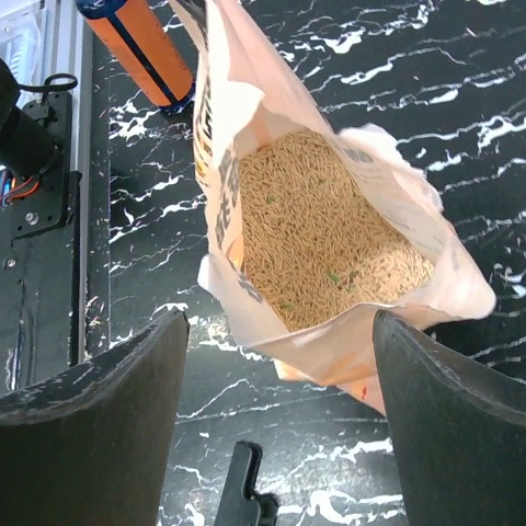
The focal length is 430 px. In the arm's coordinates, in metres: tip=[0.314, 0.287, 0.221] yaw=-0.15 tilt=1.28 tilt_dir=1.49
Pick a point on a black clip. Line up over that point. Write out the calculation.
Black clip: at (242, 509)
Going straight down, the gripper lands at: (347, 389)
Offset right in the image ≈ -0.083 m
Offset up in the image ≈ -0.081 m
Image right, in the arm's axes = (cos(yaw), sin(yaw)) = (cos(-0.15), sin(-0.15)) = (0.989, -0.149)
Image up, in the arm's axes = (-sin(yaw), cos(yaw)) = (0.149, 0.989)
Move = offset right × image right + offset up × image up = -0.083 × (0.989, -0.149) + (-0.081) × (0.149, 0.989) = (-0.094, -0.068) m
Target = tip + move = (0.314, 0.287) + (-0.094, -0.068) = (0.220, 0.219) m
Length of the move = √((-0.094)² + (-0.068)²) = 0.116 m
Lined up already (within 0.02 m)? 0.116 ≥ 0.02, so no
